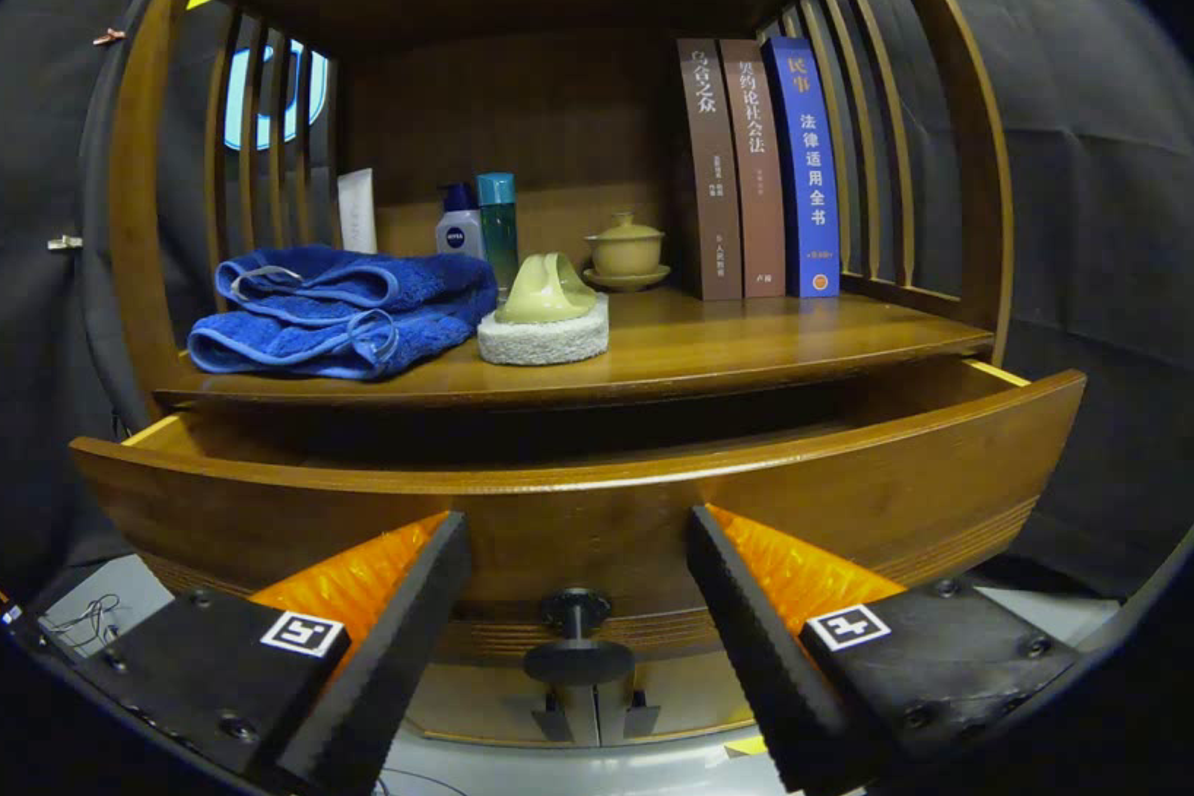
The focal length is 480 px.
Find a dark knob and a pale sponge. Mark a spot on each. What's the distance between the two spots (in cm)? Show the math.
Dark knob: at (574, 660), depth ≈ 9.5 cm
Pale sponge: at (574, 339), depth ≈ 24.5 cm
Offset in the image plane ≈ 9.2 cm
Depth offset = 24.5 − 9.5 = 15.0 cm
Total distance = √(offset in the image plane² + depth offset²) = √(9.2² + 15.0²) = 17.6 cm
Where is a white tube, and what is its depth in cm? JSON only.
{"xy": [353, 181], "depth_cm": 44.7}
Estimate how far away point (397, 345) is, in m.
0.232
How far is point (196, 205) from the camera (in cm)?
75.7
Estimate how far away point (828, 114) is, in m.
0.336
